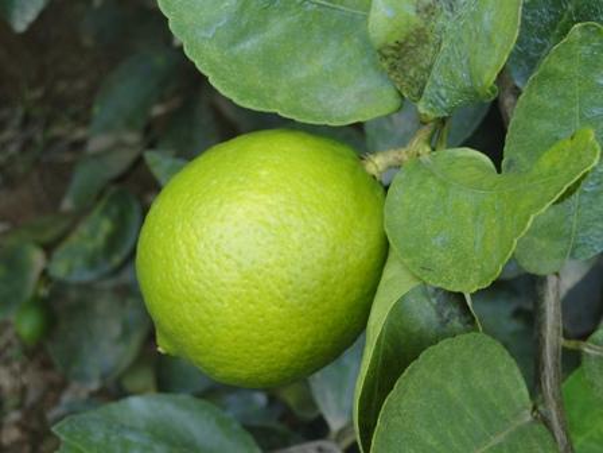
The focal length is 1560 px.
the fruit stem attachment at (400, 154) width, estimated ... 0.004 m
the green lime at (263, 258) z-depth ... 0.349 m
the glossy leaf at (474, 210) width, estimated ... 0.027 m
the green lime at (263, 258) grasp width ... 0.055 m
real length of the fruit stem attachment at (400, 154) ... 0.020 m
